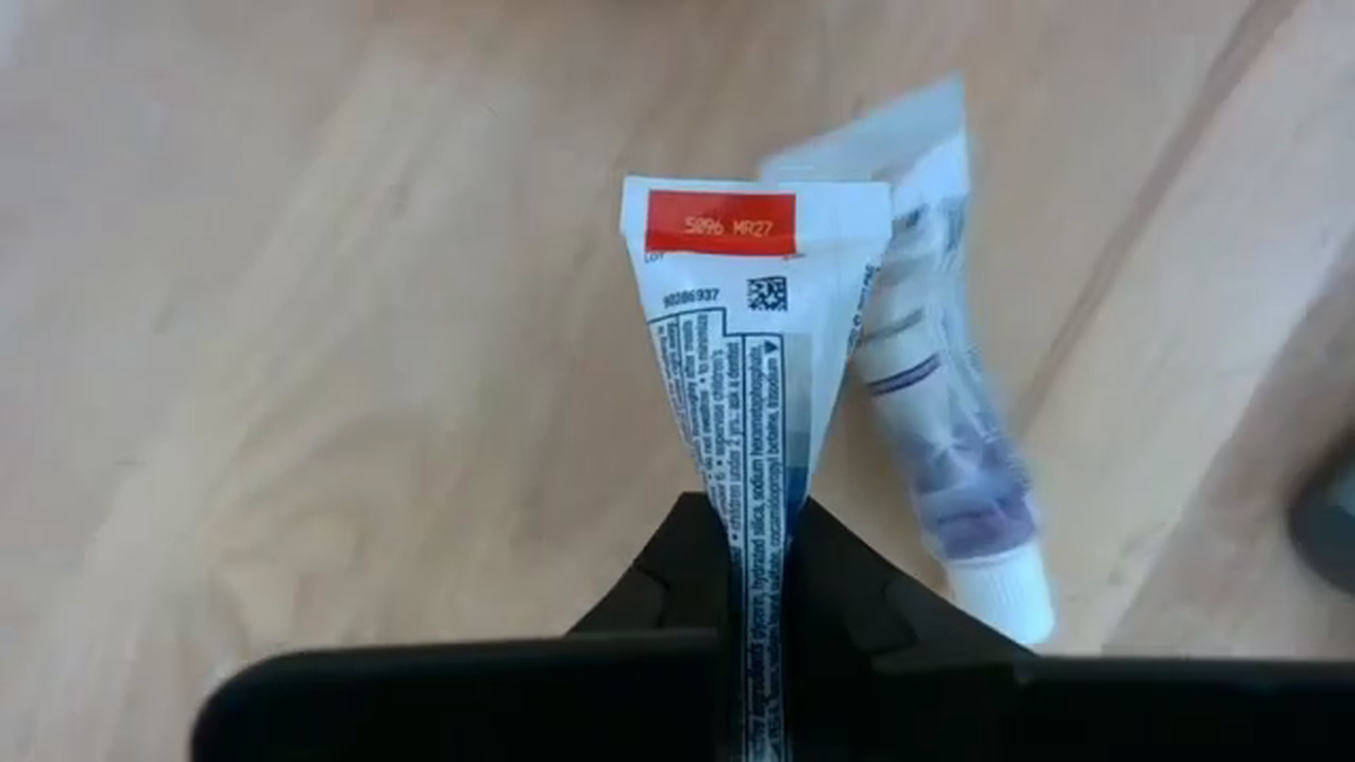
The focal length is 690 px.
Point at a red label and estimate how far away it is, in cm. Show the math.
Pixel: (708, 223)
Edges: (649, 221), (795, 225)
Size in pixels = sqrt((795 - 649)**2 + (225 - 221)**2) = 146 px
Real size ~ 1.8 cm
Depth = focal length * real size / size in pixels = 690 * 1.8 / 146 = 8.5 cm
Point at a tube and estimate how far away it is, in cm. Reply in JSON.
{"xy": [900, 147], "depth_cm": 12.6}
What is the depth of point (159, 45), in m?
0.112
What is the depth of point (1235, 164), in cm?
13.7
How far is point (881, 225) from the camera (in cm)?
8.8
